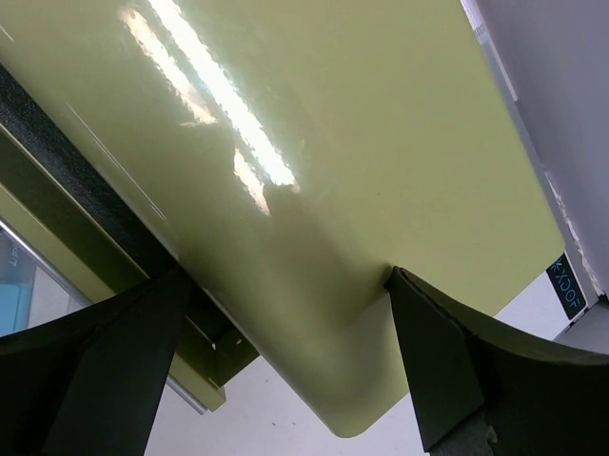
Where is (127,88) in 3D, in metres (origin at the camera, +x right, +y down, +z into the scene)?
(-0.054, -0.044, 0.112)

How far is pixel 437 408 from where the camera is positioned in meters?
0.10

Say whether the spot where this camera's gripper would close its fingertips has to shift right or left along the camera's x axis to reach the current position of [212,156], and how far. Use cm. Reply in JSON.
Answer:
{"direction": "left", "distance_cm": 2.4}

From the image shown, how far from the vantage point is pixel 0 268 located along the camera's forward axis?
11.23 inches

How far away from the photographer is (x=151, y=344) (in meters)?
0.11

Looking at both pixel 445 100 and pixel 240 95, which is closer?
pixel 240 95

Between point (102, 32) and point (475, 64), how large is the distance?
13.1cm

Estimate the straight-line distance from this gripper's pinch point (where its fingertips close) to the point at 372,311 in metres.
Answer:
0.04

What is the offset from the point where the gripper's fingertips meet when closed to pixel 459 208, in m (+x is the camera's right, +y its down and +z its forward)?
(0.070, -0.027, 0.004)

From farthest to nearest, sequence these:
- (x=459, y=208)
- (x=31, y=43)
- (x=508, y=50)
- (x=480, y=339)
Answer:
(x=508, y=50), (x=459, y=208), (x=31, y=43), (x=480, y=339)

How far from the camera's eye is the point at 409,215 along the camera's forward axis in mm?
147

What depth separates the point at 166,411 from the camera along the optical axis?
1.148 ft

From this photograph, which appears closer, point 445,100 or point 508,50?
point 445,100

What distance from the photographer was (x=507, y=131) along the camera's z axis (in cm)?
15.4

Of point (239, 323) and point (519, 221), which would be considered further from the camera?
point (519, 221)

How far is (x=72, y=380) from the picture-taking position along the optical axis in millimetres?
75

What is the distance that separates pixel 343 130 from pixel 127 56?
0.239 ft

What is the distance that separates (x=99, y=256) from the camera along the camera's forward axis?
15.4 centimetres

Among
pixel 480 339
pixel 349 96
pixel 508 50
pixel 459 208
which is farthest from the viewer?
pixel 508 50

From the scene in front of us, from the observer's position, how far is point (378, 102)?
0.443 ft

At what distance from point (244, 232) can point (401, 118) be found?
72 millimetres

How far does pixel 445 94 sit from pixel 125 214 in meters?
0.15

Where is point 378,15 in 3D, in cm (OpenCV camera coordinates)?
(2.6, -7.6, 12.9)

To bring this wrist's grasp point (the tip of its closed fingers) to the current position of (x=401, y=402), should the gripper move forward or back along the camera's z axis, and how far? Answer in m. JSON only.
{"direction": "forward", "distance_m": 0.281}

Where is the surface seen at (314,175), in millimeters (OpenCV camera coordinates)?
(3, -21, 133)

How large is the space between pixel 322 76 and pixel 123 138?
68 mm

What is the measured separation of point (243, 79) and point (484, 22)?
0.38m
